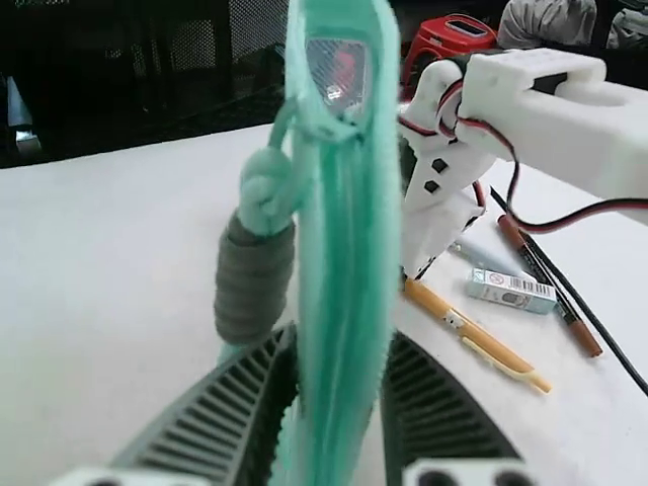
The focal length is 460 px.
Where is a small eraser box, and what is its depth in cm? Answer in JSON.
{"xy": [511, 289], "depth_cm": 33.3}
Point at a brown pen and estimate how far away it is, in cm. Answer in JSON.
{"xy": [583, 335], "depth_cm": 31.5}
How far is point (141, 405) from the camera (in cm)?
26.2
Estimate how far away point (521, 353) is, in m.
0.306
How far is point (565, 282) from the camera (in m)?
0.356
